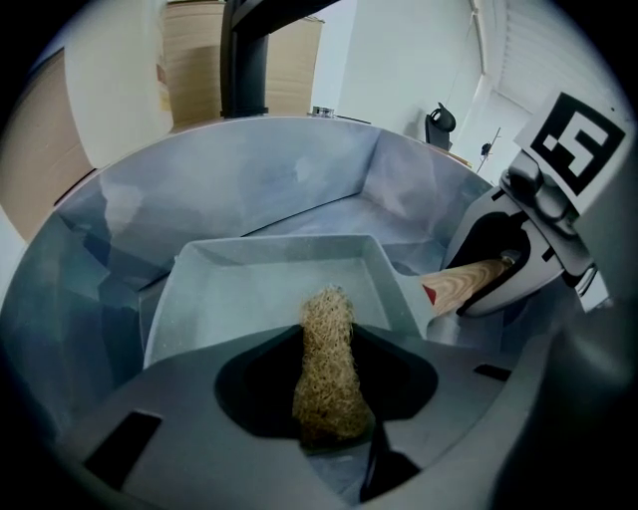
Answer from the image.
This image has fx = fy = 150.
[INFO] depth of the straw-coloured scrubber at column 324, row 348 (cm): 8.4
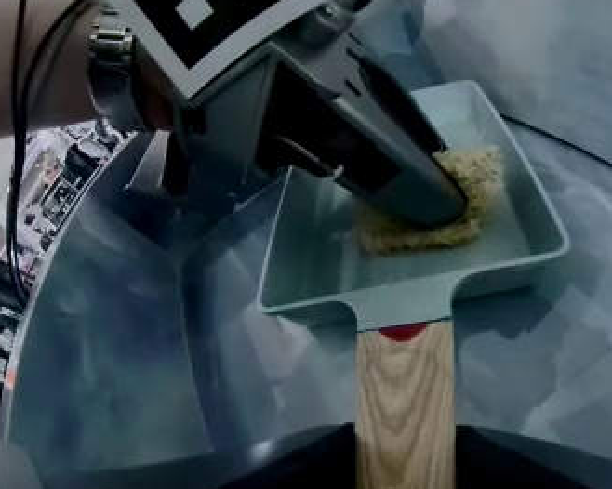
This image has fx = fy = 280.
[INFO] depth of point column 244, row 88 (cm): 8.9
